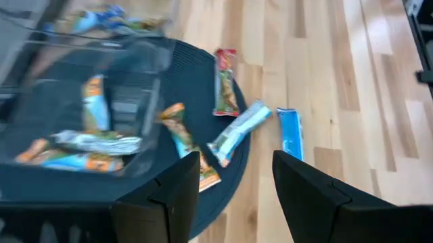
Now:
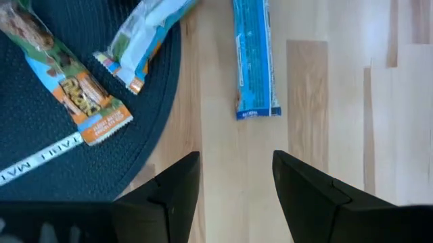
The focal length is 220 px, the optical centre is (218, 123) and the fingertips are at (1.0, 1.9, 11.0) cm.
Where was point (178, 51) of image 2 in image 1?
[248, 147]
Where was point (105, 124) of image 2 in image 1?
[206, 181]
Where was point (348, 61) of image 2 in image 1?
[358, 163]
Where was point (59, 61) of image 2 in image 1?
[192, 145]
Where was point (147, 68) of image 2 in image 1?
[232, 154]
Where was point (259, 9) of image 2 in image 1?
[296, 129]
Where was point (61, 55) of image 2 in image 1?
[193, 142]
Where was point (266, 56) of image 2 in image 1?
[300, 154]
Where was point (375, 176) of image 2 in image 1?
out of view
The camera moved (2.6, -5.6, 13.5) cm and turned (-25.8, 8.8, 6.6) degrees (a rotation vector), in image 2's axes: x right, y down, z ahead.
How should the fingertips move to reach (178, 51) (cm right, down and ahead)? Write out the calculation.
In image 1: (248, 147)
Lens distortion: small
Without the rotation = (248, 147) rotated by (25.8, -8.8, -6.6) degrees = (211, 43)
Disparity in x = 211 - 178 = 33 px
Pixels from centre = 211 - 218 = -7 px
Depth = (focal length · move right - pixels from centre · move ahead) / disparity = (220 · 2.6 - (-7) · 13.5) / 33 = (572 - (-94.5)) / 33 = 666.5 / 33 = 20.2 cm
Right of the camera = (x - centre x) · depth / focal length = (178 - 218) · 20.2 / 220 = -3.7 cm
Down from the camera = (y - centre y) · depth / focal length = (51 - 123) · 20.2 / 220 = -6.6 cm
Offset = (right, down, depth) - fingertips = (-3.7, -6.6, 20.2) - (1.0, 1.9, 11.0) = (-4.7, -8.5, 9.2) cm
Between the fingers? no
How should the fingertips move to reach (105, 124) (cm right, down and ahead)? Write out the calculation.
In image 1: (206, 181)
Lens distortion: small
Without the rotation = (206, 181) rotated by (25.8, -8.8, -6.6) degrees = (173, 83)
Disparity in x = 173 - 105 = 68 px
Pixels from centre = 173 - 218 = -45 px
Depth = (focal length · move right - pixels from centre · move ahead) / disparity = (220 · 2.6 - (-45) · 13.5) / 68 = (572 - (-607.5)) / 68 = 1179.5 / 68 = 17.3 cm
Right of the camera = (x - centre x) · depth / focal length = (105 - 218) · 17.3 / 220 = -8.9 cm
Down from the camera = (y - centre y) · depth / focal length = (124 - 123) · 17.3 / 220 = 0.1 cm
Offset = (right, down, depth) - fingertips = (-8.9, 0.1, 17.3) - (1.0, 1.9, 11.0) = (-9.9, -1.8, 6.3) cm
Between the fingers? no
